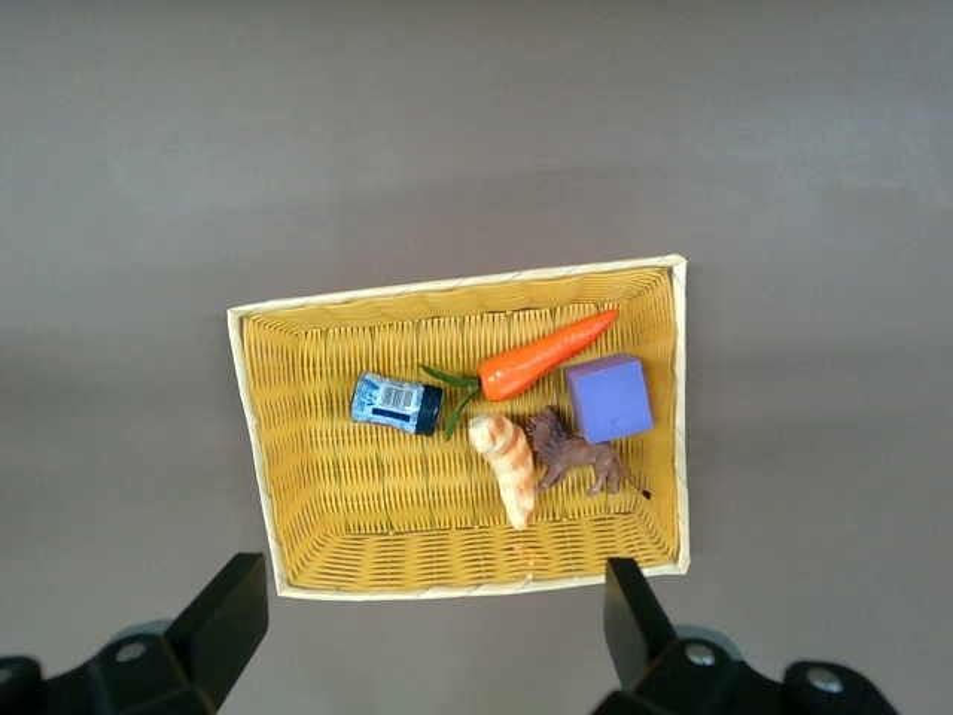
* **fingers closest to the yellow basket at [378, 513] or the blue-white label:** The blue-white label
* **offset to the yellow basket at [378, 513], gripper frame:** 87 mm to the left, 142 mm down, 403 mm forward
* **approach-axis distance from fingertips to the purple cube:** 330 mm
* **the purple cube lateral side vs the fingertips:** Right
